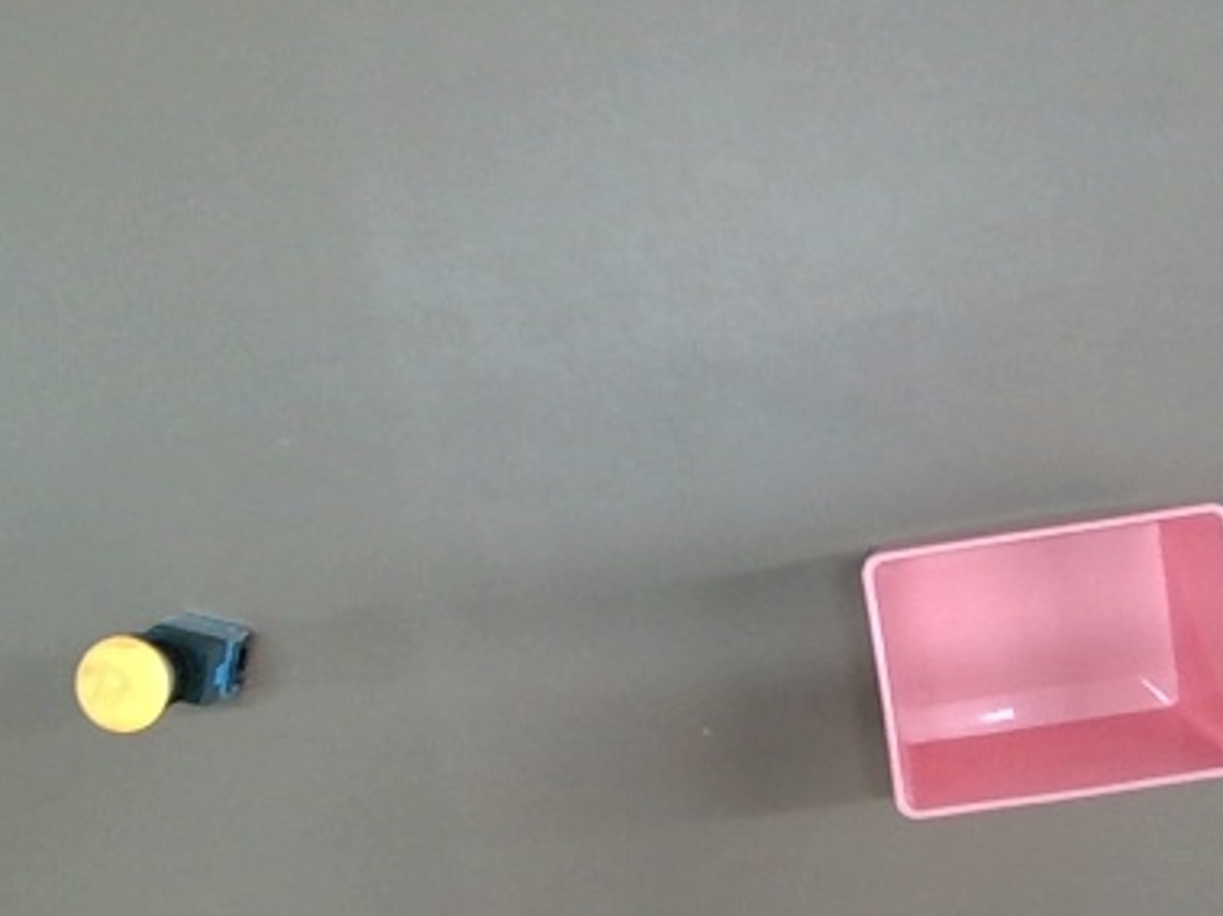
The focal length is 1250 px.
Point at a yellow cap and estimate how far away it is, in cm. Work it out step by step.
Location: (127, 675)
Opposite edges: (83, 664), (167, 706)
Span in pixels = √((167 − 83)² + (706 − 664)²) = 94 px
Real span ≈ 3.9 cm
Distance = focal length × real span ÷ span in pixels = 1250 × 3.9 ÷ 94 = 51.9 cm
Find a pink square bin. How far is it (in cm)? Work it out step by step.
Location: (1060, 666)
Opposite edges: (1045, 530), (1083, 795)
Span in pixels = √((1083 − 1045)² + (795 − 530)²) = 268 px
Real span ≈ 11.7 cm
Distance = focal length × real span ÷ span in pixels = 1250 × 11.7 ÷ 268 = 54.6 cm
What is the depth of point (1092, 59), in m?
0.529
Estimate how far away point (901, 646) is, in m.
0.559
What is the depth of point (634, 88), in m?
0.540
